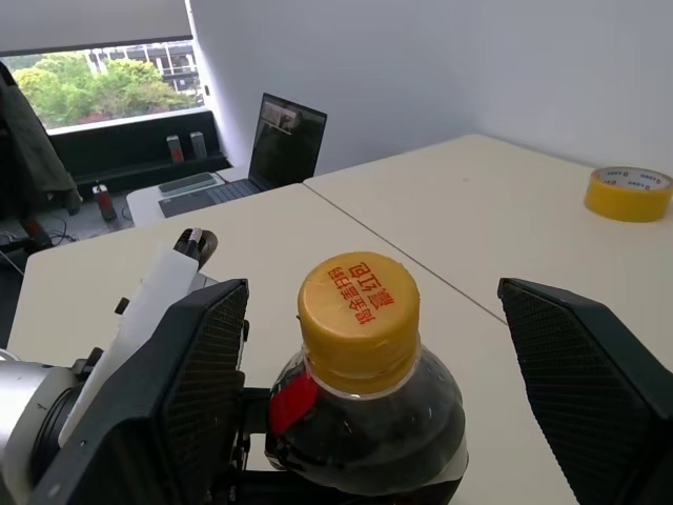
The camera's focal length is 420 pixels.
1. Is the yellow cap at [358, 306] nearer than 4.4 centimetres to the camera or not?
Nope
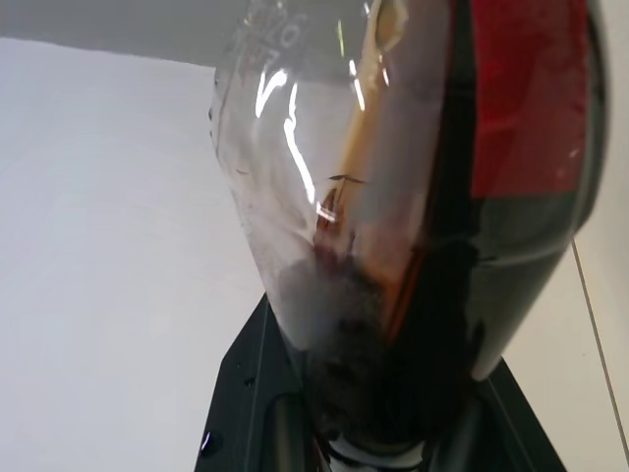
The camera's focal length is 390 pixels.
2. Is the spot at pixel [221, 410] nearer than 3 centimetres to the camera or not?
Nope
